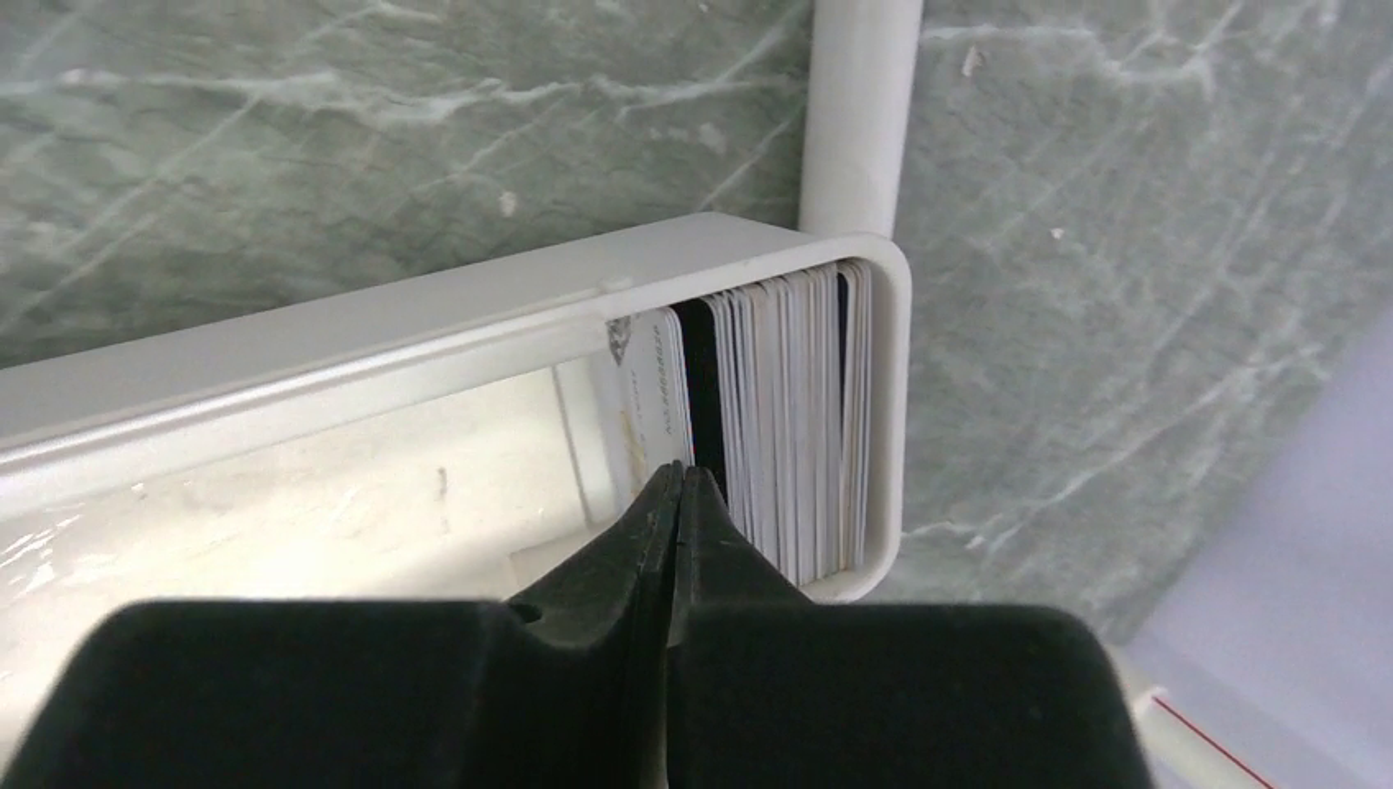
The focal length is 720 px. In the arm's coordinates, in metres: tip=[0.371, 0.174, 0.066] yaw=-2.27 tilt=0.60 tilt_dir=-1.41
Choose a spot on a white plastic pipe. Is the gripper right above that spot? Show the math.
White plastic pipe: pixel (882, 64)
Going straight down, the gripper lands at: (644, 432)
Offset right in the image ~ 0.074 m
Offset up in the image ~ 0.079 m
Image right, in the arm's axes = (cos(yaw), sin(yaw)) = (cos(-2.27), sin(-2.27)) = (-0.644, -0.765)
Image up, in the arm's axes = (-sin(yaw), cos(yaw)) = (0.765, -0.644)
Move = offset right * image right + offset up * image up = 0.074 * (-0.644, -0.765) + 0.079 * (0.765, -0.644) = (0.013, -0.107) m
Goal = tip + move = (0.371, 0.174) + (0.013, -0.107) = (0.384, 0.067) m
Distance to move = sqrt(0.013**2 + (-0.107)**2) = 0.108 m
Lined up (within 0.02 m)? 0.108 >= 0.02, so no
